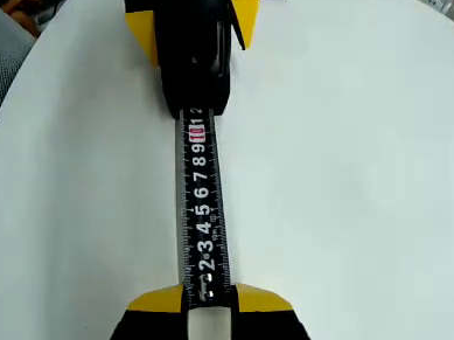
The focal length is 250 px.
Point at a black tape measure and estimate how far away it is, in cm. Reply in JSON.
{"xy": [202, 212], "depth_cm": 13.2}
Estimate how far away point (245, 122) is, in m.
0.17
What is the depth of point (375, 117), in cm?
17.9
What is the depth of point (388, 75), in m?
0.21
